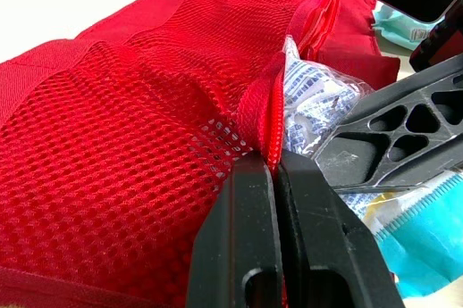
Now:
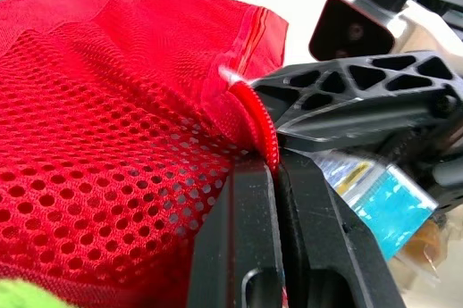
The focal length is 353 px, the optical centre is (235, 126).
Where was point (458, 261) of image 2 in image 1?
out of view
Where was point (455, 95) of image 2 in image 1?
out of view
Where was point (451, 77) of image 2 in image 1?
out of view
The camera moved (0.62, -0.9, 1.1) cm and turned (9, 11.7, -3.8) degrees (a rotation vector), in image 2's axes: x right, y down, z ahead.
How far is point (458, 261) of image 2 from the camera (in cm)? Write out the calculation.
Same point in image 1: out of view, so can't triangulate
Depth by eye ≈ 18.3 cm
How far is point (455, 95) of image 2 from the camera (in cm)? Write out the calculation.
Same point in image 1: out of view, so can't triangulate
Depth by eye ≈ 10.5 cm
